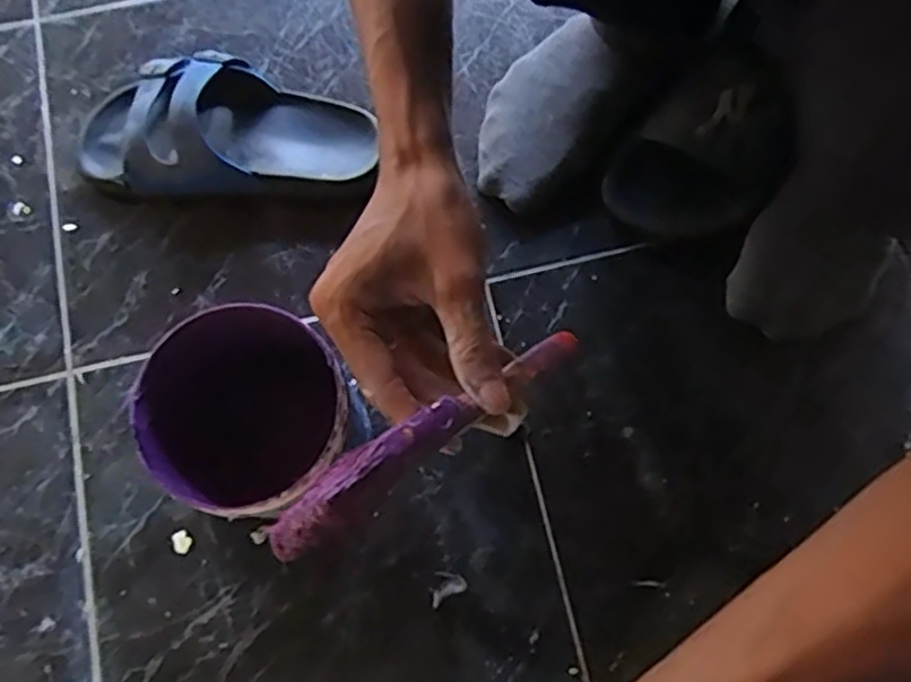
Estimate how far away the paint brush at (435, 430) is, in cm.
31.8
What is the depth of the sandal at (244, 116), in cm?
53.9
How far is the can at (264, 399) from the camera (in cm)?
44.2
